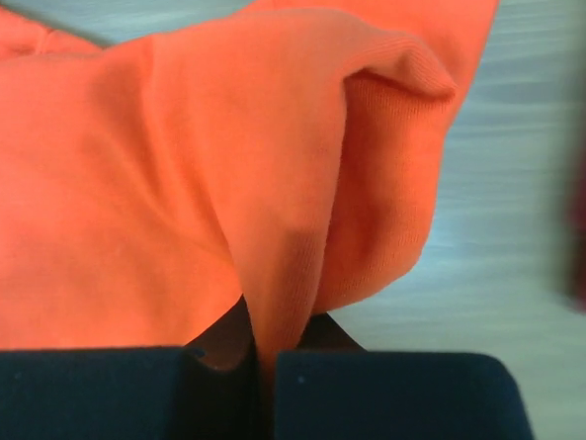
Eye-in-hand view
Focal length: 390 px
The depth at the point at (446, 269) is one hundred ninety-seven millimetres.
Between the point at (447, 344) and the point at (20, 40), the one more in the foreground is the point at (20, 40).
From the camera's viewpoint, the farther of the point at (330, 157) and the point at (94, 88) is the point at (94, 88).
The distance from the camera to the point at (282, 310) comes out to one hundred millimetres.
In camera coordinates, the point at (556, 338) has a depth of two hundred nine millimetres.
